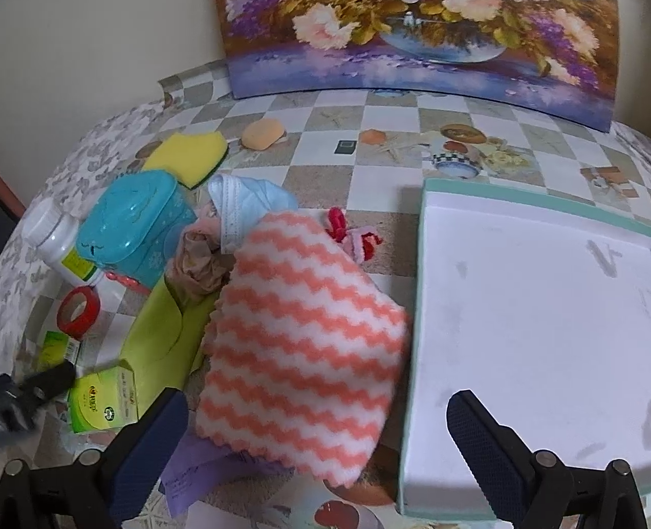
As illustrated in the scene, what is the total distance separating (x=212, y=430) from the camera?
5.59 inches

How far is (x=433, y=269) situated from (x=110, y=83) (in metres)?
0.776

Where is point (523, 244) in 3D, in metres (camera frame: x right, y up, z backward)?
(0.161, 0.020, -0.220)

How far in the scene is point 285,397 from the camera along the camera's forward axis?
154mm

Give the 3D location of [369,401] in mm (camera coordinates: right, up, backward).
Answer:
(24, -72, -155)

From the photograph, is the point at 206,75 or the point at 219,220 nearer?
the point at 219,220

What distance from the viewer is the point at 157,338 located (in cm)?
21.6

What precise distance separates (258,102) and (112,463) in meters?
0.466

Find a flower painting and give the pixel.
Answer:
[416, 14]

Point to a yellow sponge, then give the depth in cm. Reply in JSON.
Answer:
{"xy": [189, 152], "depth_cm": 31.5}

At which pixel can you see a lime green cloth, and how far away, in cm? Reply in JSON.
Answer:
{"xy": [160, 332], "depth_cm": 21.8}

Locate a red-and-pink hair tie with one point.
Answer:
(354,234)

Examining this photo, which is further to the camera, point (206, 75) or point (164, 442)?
point (206, 75)

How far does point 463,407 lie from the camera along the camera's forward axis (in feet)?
0.289

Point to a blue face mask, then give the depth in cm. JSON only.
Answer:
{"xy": [247, 203], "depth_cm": 22.8}

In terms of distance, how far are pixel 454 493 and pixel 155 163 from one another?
420 mm

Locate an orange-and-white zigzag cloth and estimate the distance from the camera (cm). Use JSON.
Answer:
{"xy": [303, 347], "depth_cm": 15.7}

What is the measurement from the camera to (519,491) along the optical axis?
0.168ft

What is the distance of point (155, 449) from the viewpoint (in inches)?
2.77

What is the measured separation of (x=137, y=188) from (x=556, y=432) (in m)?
0.335

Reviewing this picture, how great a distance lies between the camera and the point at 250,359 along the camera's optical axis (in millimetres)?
159

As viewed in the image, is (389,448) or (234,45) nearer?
(389,448)

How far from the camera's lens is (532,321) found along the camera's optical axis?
0.610 ft
